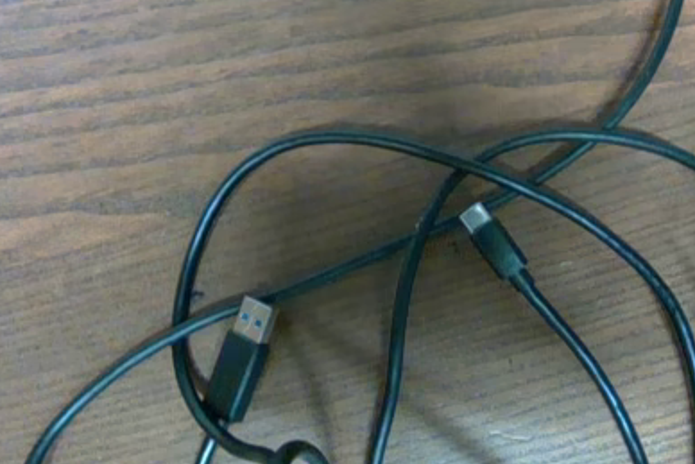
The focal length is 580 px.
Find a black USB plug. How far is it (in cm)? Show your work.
Position in the image: (242, 355)
Endpoints: (220, 418), (262, 303)
Span in the image = √((262 − 220)² + (418 − 303)²) = 122 px
Physical span ≈ 3.9 cm
Depth = focal length × physical span / span in the image = 580 × 3.9 / 122 = 18.5 cm
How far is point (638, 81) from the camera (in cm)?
20.3
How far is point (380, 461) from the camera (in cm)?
18.9
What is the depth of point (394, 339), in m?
0.193
